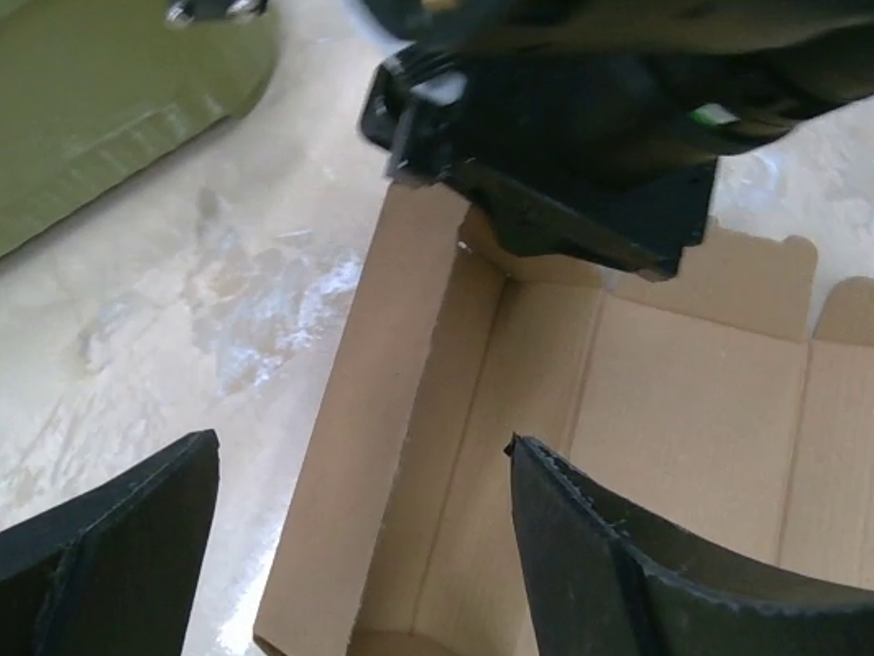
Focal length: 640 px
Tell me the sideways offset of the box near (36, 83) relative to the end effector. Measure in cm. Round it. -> 13 left
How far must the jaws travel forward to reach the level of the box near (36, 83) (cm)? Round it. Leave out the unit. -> 16
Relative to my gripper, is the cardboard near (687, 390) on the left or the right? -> right
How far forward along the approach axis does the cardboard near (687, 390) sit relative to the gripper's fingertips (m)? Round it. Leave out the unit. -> 0.10
